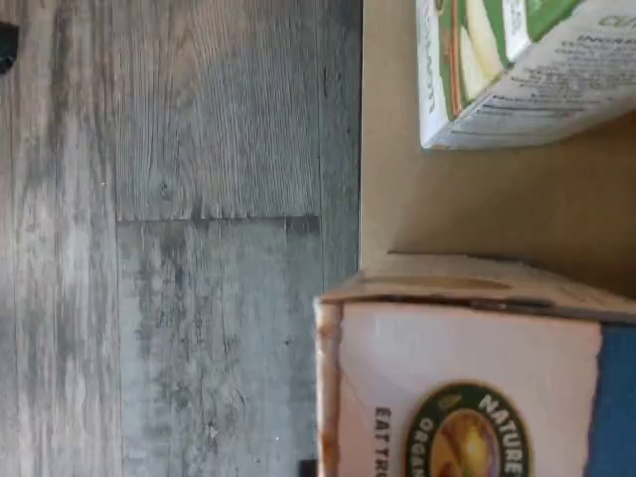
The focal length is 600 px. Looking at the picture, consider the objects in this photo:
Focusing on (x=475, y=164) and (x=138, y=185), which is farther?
(x=138, y=185)

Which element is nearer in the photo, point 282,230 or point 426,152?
point 426,152

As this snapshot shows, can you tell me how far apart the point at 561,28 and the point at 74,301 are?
353 millimetres

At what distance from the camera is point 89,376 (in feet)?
1.285

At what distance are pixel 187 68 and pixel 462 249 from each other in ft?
0.700

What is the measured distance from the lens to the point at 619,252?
0.295 m

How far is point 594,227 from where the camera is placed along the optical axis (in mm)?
295

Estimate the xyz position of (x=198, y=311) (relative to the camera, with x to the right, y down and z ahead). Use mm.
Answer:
(-83, 40, 387)

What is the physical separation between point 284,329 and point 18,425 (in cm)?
18.7

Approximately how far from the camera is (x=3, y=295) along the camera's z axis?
39.5 centimetres

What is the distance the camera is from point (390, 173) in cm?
30.0

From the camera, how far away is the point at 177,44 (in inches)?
15.16

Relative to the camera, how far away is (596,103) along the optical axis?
18.2 centimetres

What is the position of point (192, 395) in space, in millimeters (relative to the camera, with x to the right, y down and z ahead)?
(-87, 94, 388)

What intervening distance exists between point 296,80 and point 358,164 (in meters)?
0.066

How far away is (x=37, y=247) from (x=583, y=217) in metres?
0.329

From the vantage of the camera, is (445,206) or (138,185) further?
(138,185)

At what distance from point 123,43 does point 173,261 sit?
14.4 cm

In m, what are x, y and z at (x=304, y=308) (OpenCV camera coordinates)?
(-0.014, 0.038, 0.383)

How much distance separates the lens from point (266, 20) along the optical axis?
0.381 metres

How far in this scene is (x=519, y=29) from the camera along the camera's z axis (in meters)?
0.134
